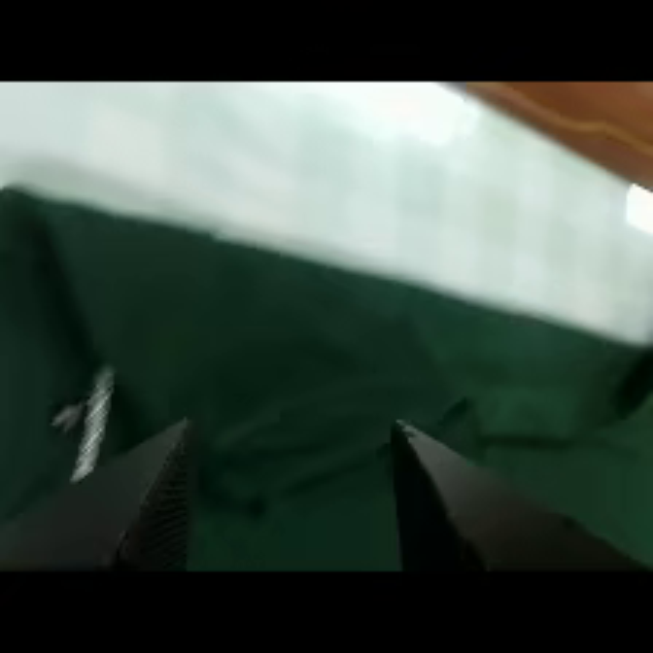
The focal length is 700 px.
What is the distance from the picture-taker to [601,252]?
56.0cm

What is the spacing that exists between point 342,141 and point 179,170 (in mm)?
107

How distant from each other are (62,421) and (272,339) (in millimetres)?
119

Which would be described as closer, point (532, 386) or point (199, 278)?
point (199, 278)

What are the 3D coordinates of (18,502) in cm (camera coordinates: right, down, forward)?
(-12.0, 7.0, 29.5)

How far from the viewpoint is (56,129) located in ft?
1.008

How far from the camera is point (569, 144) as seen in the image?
0.533 metres

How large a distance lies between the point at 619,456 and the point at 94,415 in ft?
1.429

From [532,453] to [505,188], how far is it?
0.193 metres

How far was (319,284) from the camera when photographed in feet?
1.290

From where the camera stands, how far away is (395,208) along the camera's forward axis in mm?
427

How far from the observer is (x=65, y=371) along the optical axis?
30.6cm

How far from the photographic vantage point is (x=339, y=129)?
0.401 meters

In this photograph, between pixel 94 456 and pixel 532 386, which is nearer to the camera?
pixel 94 456

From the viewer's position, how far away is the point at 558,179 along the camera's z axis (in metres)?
0.523

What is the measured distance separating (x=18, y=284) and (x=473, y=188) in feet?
0.990

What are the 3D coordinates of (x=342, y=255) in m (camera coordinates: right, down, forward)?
(0.022, -0.048, 0.403)

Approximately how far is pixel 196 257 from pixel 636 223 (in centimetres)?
41.6

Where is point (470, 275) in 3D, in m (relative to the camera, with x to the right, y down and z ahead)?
(0.111, -0.042, 0.469)

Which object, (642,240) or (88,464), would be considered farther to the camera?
(642,240)

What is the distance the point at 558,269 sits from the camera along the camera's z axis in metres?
0.526
